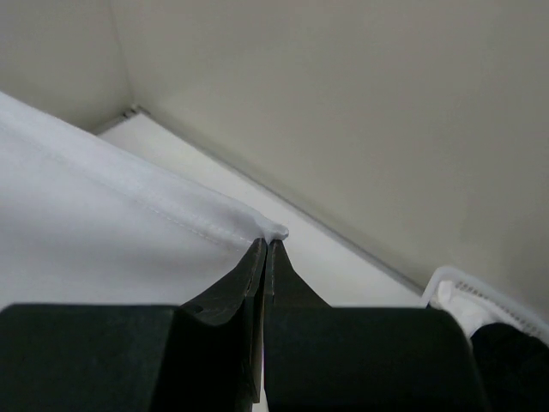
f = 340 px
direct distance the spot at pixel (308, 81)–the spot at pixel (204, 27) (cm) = 24.6
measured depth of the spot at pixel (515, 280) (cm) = 59.6
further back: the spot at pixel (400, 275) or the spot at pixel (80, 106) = spot at pixel (80, 106)
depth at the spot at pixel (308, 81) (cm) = 59.2
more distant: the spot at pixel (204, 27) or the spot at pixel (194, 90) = spot at pixel (194, 90)
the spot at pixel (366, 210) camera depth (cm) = 71.1
